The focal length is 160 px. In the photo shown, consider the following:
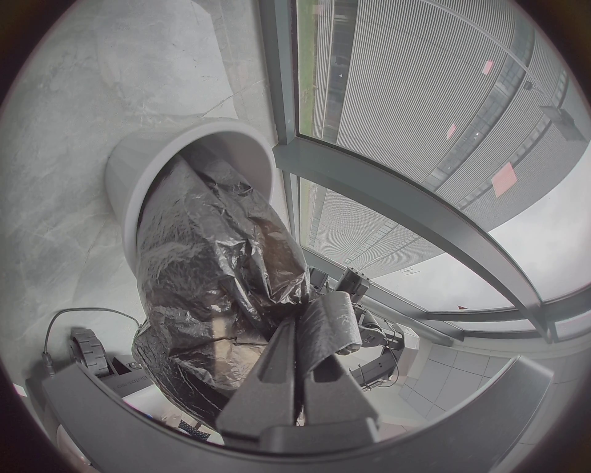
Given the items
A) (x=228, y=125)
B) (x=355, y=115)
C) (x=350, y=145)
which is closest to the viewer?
(x=228, y=125)

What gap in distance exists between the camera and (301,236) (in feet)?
5.496

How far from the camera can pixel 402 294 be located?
161.0cm

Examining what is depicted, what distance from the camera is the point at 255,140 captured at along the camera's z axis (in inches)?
6.60

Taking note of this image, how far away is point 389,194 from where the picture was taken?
0.494 m

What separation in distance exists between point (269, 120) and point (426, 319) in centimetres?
257.3

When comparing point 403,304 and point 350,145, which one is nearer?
point 350,145

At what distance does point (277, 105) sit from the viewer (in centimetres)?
43.9

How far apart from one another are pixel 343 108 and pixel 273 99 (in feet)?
0.768

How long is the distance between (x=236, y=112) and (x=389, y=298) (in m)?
2.168

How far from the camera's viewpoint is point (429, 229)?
0.450 meters

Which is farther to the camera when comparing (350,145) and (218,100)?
(350,145)

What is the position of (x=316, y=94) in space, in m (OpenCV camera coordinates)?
(0.072, -0.478, 0.421)

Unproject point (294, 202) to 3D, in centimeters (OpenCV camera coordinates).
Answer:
(-0.3, -22.6, 101.1)

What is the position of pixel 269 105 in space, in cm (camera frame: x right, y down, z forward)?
(-8.7, -43.9, 43.4)

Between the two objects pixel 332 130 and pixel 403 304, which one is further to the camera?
pixel 403 304

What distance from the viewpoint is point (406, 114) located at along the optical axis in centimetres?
33.3

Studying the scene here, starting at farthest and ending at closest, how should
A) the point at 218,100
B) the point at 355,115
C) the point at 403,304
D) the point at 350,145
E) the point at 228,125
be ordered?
the point at 403,304, the point at 350,145, the point at 355,115, the point at 218,100, the point at 228,125

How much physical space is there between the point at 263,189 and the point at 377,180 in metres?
0.448

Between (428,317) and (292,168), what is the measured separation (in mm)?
2360

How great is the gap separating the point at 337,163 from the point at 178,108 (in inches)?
20.02

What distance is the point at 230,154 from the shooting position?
0.213 m

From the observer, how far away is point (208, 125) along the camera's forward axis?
103mm
